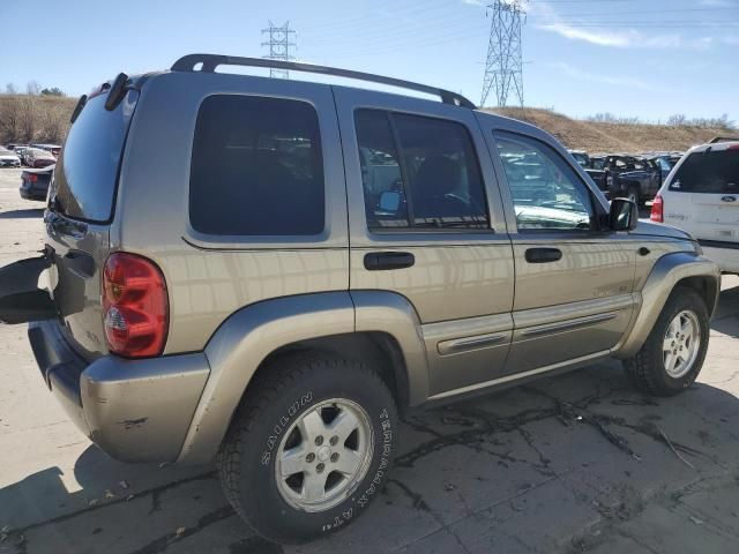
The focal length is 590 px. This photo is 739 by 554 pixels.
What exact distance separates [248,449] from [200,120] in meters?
1.28

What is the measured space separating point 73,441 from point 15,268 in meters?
1.02

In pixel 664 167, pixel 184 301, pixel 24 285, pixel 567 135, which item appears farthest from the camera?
pixel 567 135

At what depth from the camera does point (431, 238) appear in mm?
2787

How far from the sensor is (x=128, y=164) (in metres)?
2.13

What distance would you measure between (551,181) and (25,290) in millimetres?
2996

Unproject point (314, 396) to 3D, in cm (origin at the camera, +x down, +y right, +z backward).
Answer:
(49, -23, -244)

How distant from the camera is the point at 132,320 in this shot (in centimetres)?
209

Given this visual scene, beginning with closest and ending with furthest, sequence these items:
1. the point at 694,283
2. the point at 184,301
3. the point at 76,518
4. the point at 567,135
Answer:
the point at 184,301
the point at 76,518
the point at 694,283
the point at 567,135

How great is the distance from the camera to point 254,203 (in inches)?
91.8

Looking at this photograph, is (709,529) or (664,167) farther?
(664,167)

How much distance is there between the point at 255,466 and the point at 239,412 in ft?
0.73

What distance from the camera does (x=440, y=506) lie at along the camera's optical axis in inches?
113

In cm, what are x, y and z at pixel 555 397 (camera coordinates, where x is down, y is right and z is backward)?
(87, 134, -425)

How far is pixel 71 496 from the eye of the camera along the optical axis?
2857 mm

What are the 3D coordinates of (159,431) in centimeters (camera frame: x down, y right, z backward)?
(57, -77, -218)

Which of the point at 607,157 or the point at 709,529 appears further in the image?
the point at 607,157

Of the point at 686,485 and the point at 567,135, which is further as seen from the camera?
the point at 567,135

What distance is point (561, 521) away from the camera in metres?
2.76

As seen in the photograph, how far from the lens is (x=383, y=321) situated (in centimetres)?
257

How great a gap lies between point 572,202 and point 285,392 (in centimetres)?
218

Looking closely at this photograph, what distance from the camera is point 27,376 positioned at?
14.0ft

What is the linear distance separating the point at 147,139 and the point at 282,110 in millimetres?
578
